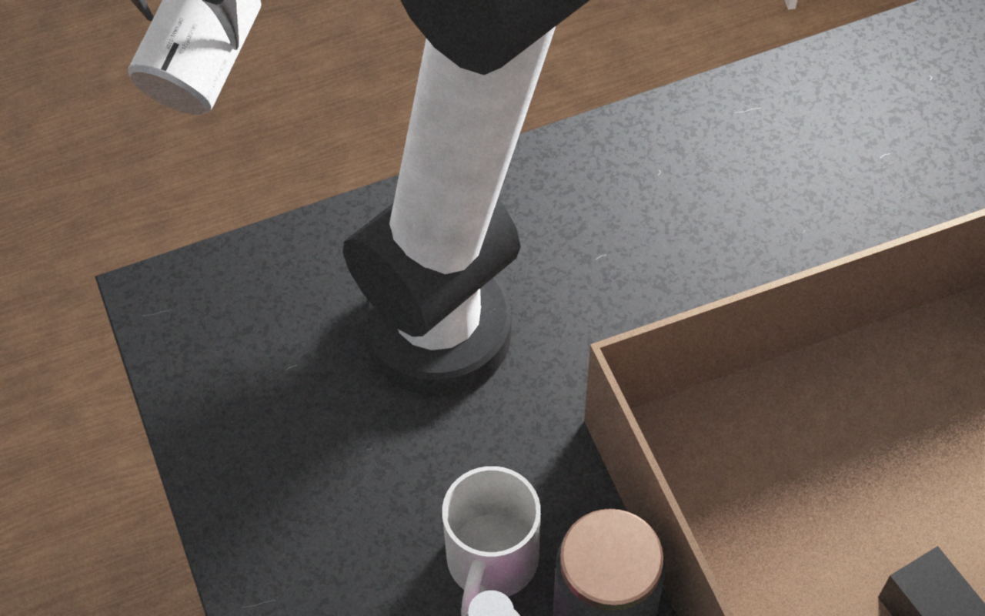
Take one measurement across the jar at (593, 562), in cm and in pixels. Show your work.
Physical size ≈ 7.4 cm
Endpoints: (555, 562), (664, 562)
Apparent size = 664 − 555 = 109 px
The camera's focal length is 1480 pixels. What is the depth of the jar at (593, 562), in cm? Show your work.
Depth = focal length × physical size / apparent size = 1480 × 7.4 / 109 = 100.5 cm
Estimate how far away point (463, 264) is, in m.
1.09
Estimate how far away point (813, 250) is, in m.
1.29
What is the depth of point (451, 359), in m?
1.19
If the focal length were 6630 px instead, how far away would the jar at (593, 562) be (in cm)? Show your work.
Depth = focal length × physical size / apparent size = 6630 × 7.4 / 109 = 450.1 cm
